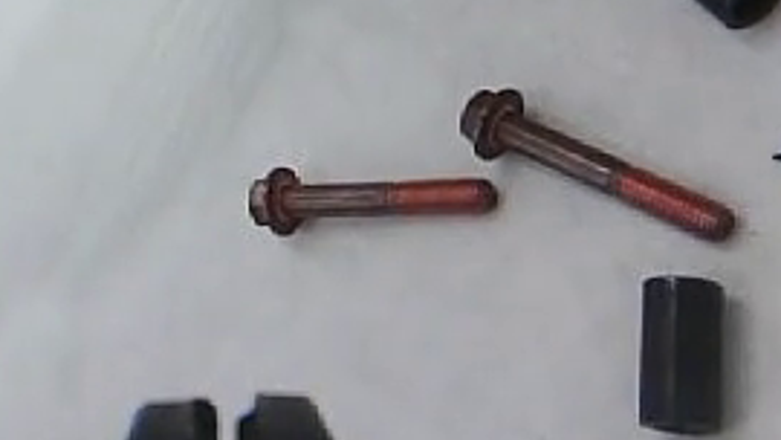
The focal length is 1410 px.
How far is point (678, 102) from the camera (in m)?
0.355
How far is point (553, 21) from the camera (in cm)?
38.4
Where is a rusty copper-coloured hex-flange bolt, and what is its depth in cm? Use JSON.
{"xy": [498, 125], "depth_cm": 37.2}
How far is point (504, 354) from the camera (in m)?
0.362
